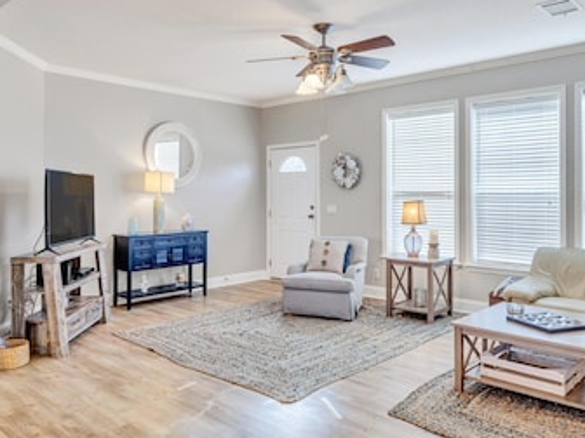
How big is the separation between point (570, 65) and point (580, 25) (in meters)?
0.73

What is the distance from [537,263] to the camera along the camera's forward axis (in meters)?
4.79

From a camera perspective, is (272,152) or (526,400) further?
(272,152)

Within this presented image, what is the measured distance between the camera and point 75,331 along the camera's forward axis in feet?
14.4

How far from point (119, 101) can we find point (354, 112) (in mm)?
2862

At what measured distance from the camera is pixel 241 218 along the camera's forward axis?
7.32 metres

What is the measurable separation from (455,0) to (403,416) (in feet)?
9.11

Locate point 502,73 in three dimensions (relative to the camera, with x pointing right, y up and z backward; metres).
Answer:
(2.13, 1.49, -5.23)

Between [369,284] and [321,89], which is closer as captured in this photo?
[321,89]

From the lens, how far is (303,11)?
146 inches

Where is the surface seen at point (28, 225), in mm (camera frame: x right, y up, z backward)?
(-2531, -52, -4860)

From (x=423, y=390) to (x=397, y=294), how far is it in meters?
2.74

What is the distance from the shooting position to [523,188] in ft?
17.1

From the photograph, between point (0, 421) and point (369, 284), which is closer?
point (0, 421)

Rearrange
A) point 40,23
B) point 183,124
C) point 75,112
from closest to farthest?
point 40,23 < point 75,112 < point 183,124

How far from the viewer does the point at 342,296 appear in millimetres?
5073

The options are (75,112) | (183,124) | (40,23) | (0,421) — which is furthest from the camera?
(183,124)

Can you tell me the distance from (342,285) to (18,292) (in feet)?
9.33

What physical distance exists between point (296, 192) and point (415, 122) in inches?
79.2

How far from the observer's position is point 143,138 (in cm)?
616

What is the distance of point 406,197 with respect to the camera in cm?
608

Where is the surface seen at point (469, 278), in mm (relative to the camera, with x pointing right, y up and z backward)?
(1887, -633, -5588)

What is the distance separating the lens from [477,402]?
3.18 m
